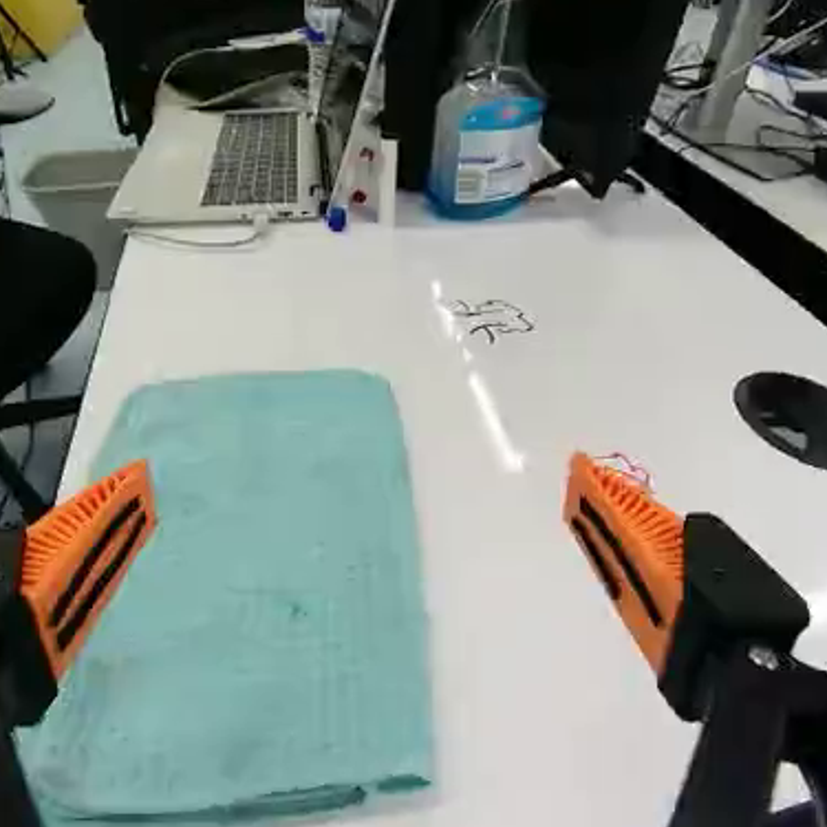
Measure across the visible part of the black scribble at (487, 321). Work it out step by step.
Actual span ≈ 6.6 cm
Opposite edges: (457, 321), (534, 321)
Span in the image = 534 − 457 = 77 px
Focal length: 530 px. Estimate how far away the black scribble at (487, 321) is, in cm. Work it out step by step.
Distance from the camera = focal length × actual span ÷ span in the image = 530 × 6.6 ÷ 77 = 45.4 cm
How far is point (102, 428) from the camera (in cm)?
35.6
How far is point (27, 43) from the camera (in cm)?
327.7
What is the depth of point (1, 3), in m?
3.076
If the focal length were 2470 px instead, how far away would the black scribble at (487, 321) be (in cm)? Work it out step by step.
Distance from the camera = focal length × actual span ÷ span in the image = 2470 × 6.6 ÷ 77 = 211.7 cm
